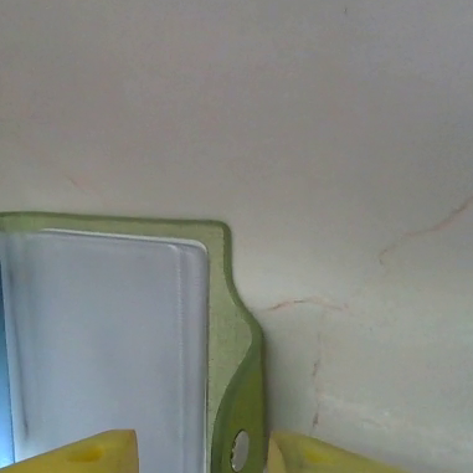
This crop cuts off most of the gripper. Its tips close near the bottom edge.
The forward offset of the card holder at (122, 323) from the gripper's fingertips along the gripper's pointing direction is 69 millimetres.
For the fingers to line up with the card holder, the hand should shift 27 millimetres to the left.
